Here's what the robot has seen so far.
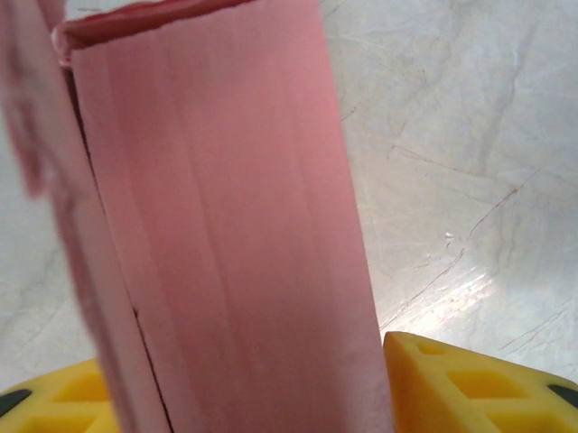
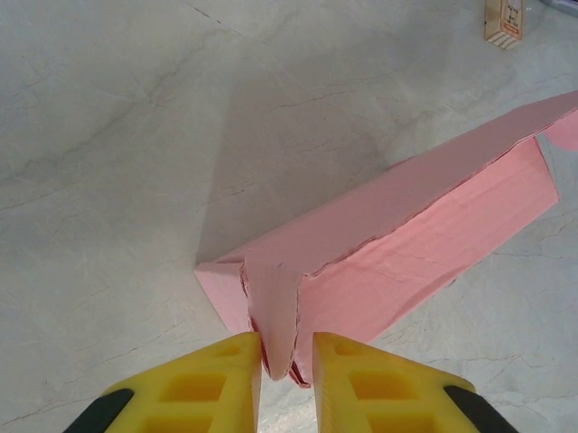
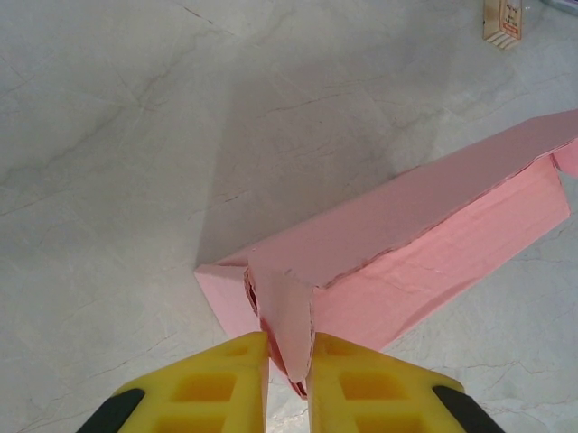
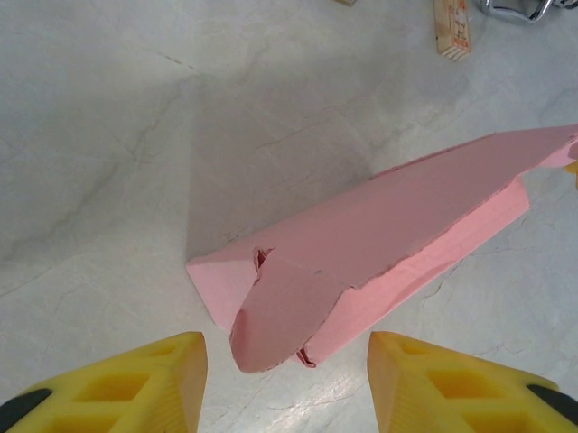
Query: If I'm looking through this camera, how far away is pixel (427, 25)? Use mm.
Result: 331mm
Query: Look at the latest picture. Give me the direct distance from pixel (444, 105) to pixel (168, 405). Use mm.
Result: 337mm
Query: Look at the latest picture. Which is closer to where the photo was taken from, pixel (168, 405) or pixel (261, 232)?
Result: Pixel (168, 405)
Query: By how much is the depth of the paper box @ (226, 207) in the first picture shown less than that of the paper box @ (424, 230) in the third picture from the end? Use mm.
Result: 78mm
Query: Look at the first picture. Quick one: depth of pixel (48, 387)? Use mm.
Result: 64mm
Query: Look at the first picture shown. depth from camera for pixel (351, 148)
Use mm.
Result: 156mm
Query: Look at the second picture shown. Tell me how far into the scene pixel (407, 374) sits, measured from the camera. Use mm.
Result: 68mm
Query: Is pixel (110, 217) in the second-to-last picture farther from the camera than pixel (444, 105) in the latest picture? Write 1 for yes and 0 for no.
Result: 0
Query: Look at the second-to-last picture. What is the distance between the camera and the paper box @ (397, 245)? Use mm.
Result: 101mm
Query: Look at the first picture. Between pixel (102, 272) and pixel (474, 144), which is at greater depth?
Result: Pixel (474, 144)
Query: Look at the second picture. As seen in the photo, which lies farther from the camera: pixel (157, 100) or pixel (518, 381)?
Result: Pixel (518, 381)
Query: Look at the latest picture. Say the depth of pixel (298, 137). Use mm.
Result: 247mm
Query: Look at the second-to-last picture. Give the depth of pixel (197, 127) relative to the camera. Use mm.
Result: 204mm
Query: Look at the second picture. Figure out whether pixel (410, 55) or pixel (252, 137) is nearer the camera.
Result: Pixel (252, 137)
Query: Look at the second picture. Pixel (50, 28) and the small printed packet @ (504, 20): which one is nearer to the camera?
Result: Pixel (50, 28)
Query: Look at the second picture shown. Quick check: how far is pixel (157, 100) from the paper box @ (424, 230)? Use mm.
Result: 162mm
